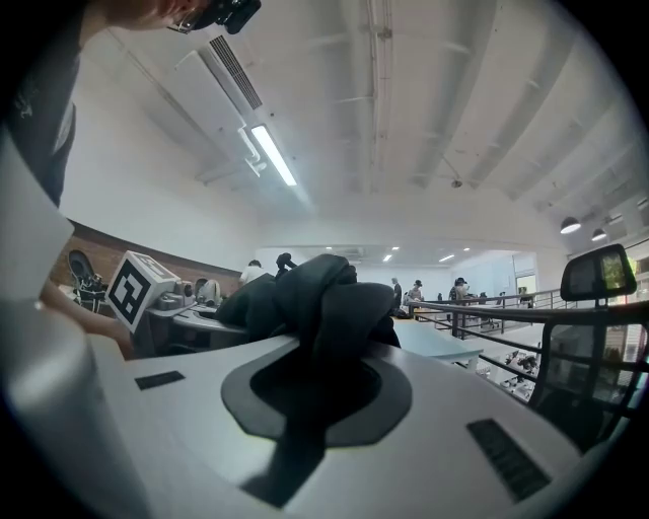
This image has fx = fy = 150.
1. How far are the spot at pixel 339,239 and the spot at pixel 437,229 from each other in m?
2.38
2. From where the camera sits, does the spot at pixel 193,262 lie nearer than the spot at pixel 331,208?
Yes.
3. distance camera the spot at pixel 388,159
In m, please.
2.56
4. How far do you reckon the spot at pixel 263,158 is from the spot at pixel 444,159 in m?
3.25
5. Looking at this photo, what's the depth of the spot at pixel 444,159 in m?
2.15
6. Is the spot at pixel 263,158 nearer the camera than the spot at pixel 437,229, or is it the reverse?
spot at pixel 263,158
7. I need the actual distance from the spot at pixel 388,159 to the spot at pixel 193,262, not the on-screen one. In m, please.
4.12
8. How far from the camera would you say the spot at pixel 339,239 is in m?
3.46
